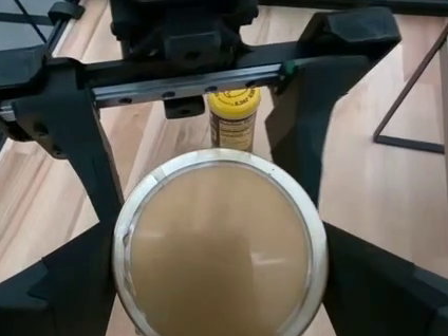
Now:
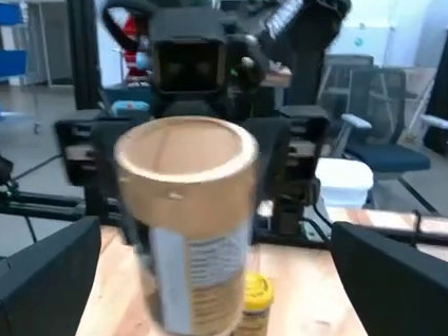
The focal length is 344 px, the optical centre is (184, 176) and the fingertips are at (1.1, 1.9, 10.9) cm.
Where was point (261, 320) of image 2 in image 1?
[245, 124]
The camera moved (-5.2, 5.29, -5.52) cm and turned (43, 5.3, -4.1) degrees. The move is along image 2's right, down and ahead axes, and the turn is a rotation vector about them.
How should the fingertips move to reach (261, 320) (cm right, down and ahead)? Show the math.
Match in image 1: (245, 124)
Lens distortion: small
Without the rotation = (245, 124) rotated by (-43, -5.3, 4.1) degrees = (213, 415)
Parallax in y = 415 - 320 = 95 px
Pixels from centre = 415 - 176 = 239 px
Depth = (focal length * move down - pixels from centre * move ahead) / parallax = (344 * 5.29 - 239 * (-5.52)) / 95 = (1819.76 - (-1319.28)) / 95 = 3139.04 / 95 = 33.0 cm
Right of the camera = (x - centre x) * depth / focal length = (261 - 184) * 33.0 / 344 = 7.4 cm
Down from the camera = (y - centre y) * depth / focal length = (320 - 176) * 33.0 / 344 = 13.8 cm
From the fingertips = (right, down, depth) - fingertips = (7.4, 13.8, 33.0) - (1.1, 1.9, 10.9) = (6.3, 11.9, 22.1) cm
Is that point where the fingertips would close? no
